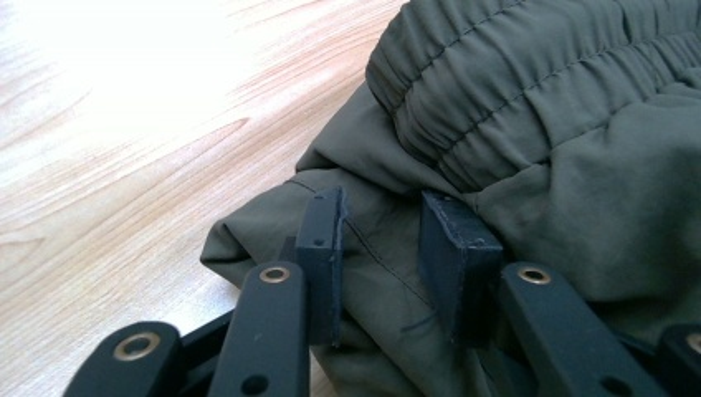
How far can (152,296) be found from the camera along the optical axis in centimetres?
12.7

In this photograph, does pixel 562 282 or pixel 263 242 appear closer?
pixel 562 282

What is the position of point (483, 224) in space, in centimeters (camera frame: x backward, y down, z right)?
(-8.3, 0.6, 3.1)

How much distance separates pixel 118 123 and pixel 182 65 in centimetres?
4.4

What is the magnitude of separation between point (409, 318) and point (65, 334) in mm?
114

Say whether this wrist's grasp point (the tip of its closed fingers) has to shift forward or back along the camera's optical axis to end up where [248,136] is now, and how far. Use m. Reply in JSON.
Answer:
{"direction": "forward", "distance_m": 0.052}

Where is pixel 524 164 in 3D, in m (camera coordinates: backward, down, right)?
(-0.083, -0.008, 0.040)

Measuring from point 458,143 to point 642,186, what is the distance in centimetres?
3.8

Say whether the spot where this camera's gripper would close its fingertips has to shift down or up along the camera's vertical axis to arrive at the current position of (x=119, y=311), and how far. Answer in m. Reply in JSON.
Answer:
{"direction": "down", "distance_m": 0.032}

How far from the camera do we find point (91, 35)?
0.185m

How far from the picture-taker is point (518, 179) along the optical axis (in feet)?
0.273

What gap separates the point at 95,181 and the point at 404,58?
0.134m

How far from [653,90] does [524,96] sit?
1.34 inches

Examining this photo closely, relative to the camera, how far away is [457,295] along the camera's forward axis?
0.250 ft

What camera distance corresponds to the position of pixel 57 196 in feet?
0.464

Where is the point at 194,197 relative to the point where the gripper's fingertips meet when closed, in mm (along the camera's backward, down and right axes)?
(-34, -8, -74)

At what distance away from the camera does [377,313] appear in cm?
9.2

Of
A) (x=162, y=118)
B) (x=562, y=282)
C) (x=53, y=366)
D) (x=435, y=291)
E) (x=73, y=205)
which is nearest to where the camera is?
(x=562, y=282)

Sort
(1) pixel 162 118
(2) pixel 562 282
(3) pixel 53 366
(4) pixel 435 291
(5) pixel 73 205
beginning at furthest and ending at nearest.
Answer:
(1) pixel 162 118, (5) pixel 73 205, (3) pixel 53 366, (4) pixel 435 291, (2) pixel 562 282

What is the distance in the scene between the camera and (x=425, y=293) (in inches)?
3.66

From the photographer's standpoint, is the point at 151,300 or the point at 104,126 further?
the point at 104,126

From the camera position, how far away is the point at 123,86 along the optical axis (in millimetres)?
171

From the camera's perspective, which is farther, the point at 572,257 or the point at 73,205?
the point at 73,205

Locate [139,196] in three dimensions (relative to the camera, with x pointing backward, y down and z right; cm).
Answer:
(-14.5, -0.1, -8.6)

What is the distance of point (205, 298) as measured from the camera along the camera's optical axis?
0.417 ft

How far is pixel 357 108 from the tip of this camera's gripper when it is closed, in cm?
3.9

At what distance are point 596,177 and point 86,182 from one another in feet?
0.571
